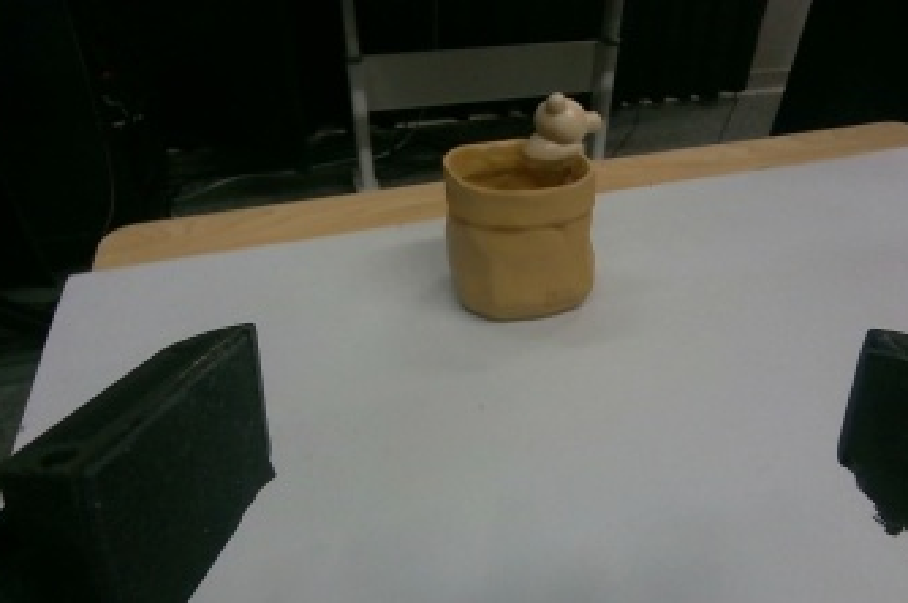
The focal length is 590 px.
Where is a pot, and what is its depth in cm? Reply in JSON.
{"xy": [520, 237], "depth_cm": 29.1}
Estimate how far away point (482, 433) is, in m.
0.267
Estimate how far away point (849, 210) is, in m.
0.441
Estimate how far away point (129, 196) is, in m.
1.269
